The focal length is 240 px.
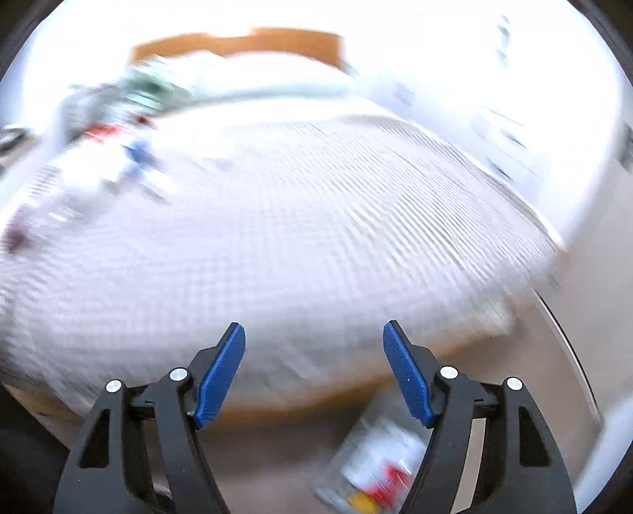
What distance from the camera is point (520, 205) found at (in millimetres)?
482

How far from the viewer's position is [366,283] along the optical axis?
24.8cm

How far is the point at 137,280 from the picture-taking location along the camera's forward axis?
207mm

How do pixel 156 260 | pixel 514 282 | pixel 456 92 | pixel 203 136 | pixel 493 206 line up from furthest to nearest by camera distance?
pixel 456 92 > pixel 203 136 > pixel 493 206 > pixel 514 282 > pixel 156 260

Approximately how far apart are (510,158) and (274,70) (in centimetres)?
136.5

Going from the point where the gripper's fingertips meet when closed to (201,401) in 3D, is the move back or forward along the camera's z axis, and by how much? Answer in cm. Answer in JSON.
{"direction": "back", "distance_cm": 6.7}

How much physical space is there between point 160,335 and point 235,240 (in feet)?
0.440

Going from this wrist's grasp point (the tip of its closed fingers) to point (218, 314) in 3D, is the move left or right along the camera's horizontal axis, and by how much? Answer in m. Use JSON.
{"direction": "left", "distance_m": 0.086}

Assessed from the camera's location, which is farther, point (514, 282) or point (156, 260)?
point (514, 282)

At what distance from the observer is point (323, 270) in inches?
9.88

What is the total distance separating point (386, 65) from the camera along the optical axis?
63.89 inches

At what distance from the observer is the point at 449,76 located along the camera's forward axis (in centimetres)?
106.6

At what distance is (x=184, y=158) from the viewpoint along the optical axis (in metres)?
0.438

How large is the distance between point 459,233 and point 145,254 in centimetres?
43.9

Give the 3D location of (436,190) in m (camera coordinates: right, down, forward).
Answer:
(0.251, -0.150, 0.445)

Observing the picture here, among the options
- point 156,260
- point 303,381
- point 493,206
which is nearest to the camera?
point 303,381

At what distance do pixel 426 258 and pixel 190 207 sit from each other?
1.063ft

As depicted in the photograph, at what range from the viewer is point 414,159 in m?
0.568

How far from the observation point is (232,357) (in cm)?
9.2

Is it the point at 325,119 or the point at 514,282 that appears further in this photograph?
the point at 325,119

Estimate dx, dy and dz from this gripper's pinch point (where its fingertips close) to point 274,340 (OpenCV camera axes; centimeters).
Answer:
(-3.4, 2.7, 6.5)

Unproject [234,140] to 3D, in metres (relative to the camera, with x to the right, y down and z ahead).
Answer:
(-0.201, -0.307, 0.530)

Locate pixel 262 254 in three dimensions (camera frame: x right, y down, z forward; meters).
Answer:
(-0.056, -0.010, 0.256)

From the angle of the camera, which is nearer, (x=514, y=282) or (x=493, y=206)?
(x=514, y=282)

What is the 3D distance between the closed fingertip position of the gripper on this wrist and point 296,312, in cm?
8.8

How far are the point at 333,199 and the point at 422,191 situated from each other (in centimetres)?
20.0

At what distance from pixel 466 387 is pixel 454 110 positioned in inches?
67.56
